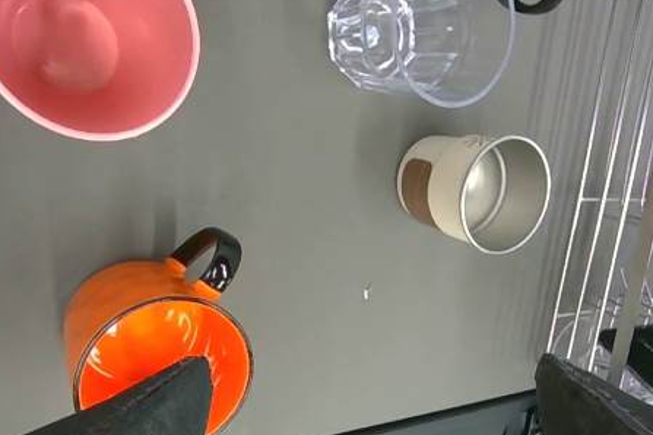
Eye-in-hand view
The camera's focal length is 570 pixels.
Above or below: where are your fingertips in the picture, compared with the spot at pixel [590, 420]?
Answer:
Above
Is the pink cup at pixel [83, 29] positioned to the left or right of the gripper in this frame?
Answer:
Left
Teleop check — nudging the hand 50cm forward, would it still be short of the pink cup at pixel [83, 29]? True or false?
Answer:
False
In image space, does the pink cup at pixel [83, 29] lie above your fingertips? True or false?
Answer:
True
